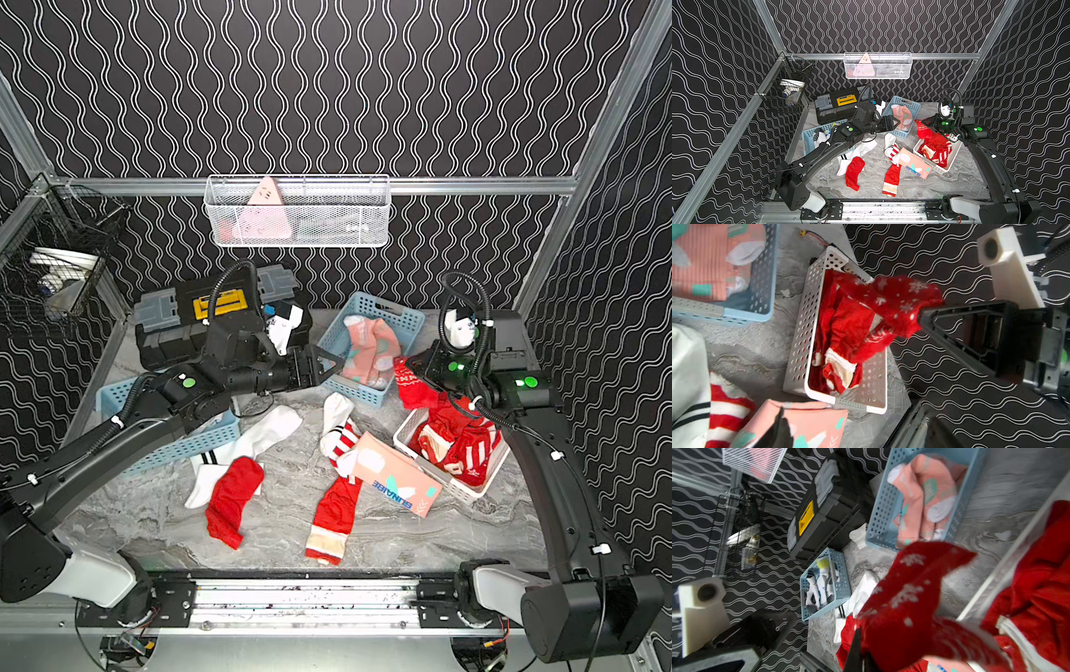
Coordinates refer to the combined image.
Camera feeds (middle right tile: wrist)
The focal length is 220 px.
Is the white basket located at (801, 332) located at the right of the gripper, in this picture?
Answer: No.
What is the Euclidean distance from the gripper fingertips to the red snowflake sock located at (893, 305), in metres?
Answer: The red snowflake sock located at (893, 305) is 0.156 m away.
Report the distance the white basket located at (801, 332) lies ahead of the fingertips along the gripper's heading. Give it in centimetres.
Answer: Approx. 28.3 cm.
